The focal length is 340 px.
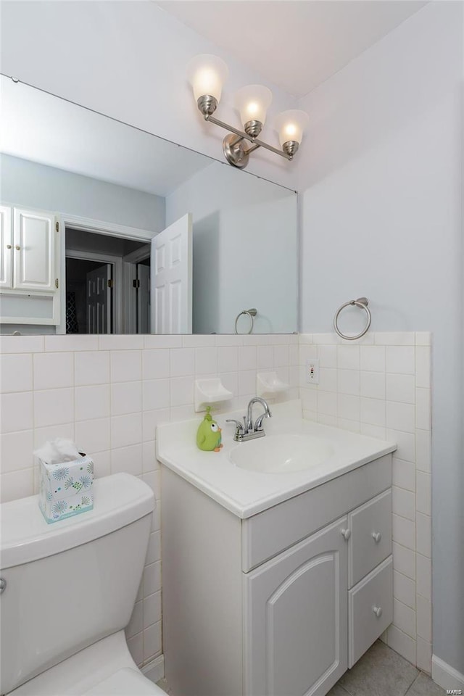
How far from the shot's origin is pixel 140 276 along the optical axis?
117cm

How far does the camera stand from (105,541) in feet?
2.77

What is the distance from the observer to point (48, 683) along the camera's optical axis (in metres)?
0.78

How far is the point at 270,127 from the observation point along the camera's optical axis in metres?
1.55

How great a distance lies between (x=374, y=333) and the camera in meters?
1.36

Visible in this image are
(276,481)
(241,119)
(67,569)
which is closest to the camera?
(67,569)

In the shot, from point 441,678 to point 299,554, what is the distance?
80 centimetres

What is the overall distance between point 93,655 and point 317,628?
2.04ft

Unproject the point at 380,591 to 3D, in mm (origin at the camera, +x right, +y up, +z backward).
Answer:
(538, -885, -1224)

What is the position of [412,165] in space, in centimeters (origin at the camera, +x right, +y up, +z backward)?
(66, 67, -123)

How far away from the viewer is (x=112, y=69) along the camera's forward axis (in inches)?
43.7

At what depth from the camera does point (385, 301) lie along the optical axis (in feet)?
4.34

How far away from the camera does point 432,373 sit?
1.19 m

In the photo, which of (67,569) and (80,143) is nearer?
(67,569)

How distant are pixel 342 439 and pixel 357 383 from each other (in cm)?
25

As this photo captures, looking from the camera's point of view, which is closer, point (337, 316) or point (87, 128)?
point (87, 128)

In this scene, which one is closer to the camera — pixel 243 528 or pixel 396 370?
pixel 243 528

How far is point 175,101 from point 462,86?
0.98 metres

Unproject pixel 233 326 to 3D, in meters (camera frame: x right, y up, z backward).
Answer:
(0.01, 0.09, -1.43)

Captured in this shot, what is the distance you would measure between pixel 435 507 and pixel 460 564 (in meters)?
0.18

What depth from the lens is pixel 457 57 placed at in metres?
1.12

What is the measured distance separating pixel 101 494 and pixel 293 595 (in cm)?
59

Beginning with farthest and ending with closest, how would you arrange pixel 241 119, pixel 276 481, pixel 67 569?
pixel 241 119 → pixel 276 481 → pixel 67 569
